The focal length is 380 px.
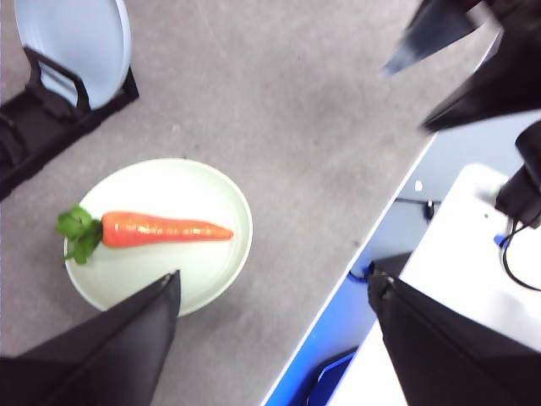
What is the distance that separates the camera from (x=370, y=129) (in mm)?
556

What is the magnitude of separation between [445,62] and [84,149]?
1.901 feet

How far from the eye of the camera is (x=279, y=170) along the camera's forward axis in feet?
1.668

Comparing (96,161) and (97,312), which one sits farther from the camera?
(96,161)

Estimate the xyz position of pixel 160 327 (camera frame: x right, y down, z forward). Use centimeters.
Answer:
(-3.4, 3.6, 11.1)

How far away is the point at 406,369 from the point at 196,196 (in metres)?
0.391

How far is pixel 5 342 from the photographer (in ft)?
1.237

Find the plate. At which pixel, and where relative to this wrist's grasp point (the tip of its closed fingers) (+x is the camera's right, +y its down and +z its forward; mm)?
(207,255), offset (-79, 32, 303)

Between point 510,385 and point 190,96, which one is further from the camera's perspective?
point 190,96

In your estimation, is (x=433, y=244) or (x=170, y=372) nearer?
(x=170, y=372)

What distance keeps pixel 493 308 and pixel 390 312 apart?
371mm

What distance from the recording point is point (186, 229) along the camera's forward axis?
1.407 feet

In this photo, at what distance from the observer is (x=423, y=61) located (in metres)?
0.646

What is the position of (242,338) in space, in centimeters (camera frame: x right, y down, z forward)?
(-3.5, 13.8, 39.2)

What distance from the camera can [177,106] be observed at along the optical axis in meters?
0.559

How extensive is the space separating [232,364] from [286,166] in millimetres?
255

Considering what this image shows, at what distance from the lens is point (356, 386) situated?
1.193ft

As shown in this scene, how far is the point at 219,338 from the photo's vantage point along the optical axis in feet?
1.282
